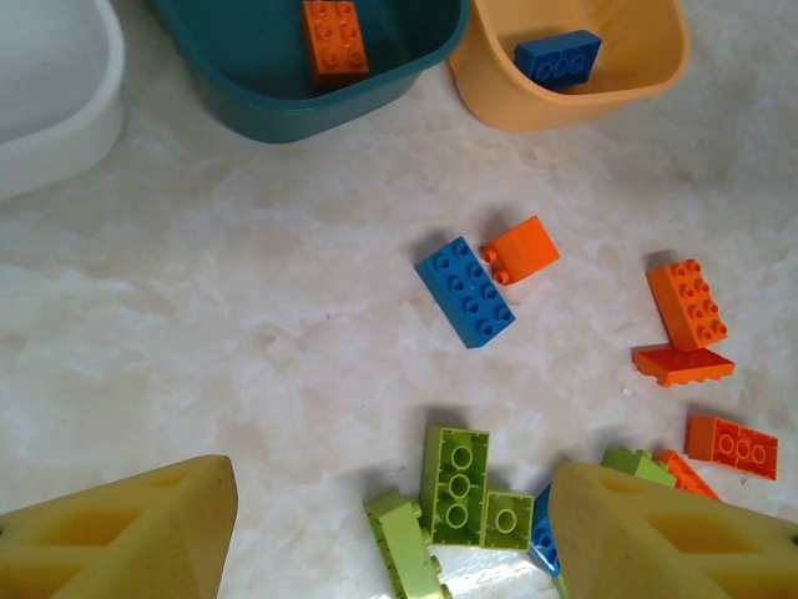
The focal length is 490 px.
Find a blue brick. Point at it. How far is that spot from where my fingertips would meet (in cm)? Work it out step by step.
Where the fingertips would meet: pixel (394, 482), depth ≈ 9.4 cm
Blue brick: pixel (453, 275), depth ≈ 30.0 cm
Ahead = object depth - fingertip depth = 30.0 - 9.4 = 20.6 cm
Right of the fingertips ≈ 3.7 cm
Down from the fingertips ≈ -5.2 cm
Straight-line distance = √(ahead² + right² + down²) = √(20.6² + 3.7² + (-5.2)²) = 21.6 cm
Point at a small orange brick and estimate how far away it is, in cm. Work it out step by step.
Location: (521, 250)
Opposite edges: (507, 232), (530, 273)
Size in the image = √((530 - 507)² + (273 - 232)²) = 47 px
True size ≈ 3.0 cm
Depth = focal length × true size / size in the image = 490 × 3.0 / 47 = 31.3 cm
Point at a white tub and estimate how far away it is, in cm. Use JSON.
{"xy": [62, 46], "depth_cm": 26.5}
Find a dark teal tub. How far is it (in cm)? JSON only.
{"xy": [242, 46], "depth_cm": 29.6}
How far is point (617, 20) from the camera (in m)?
0.373
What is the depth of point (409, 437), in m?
0.295
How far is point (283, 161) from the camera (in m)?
0.298
